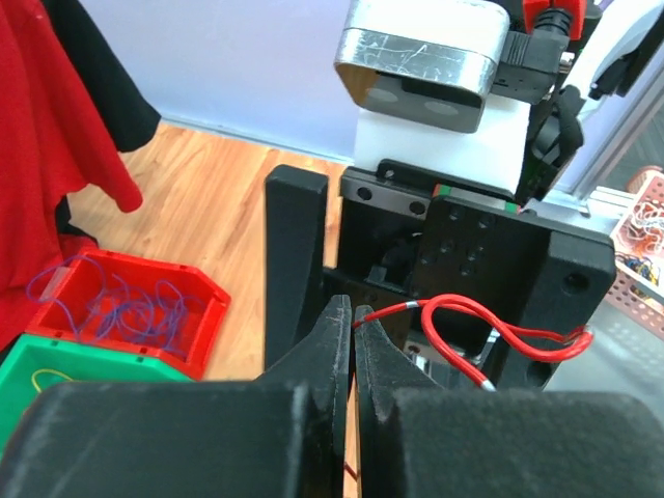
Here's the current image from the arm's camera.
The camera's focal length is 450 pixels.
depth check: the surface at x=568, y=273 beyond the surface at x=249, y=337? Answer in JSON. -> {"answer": false}
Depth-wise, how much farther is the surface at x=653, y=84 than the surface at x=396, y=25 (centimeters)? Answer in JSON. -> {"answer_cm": 54.5}
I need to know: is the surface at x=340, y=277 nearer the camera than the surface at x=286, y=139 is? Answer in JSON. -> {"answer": true}
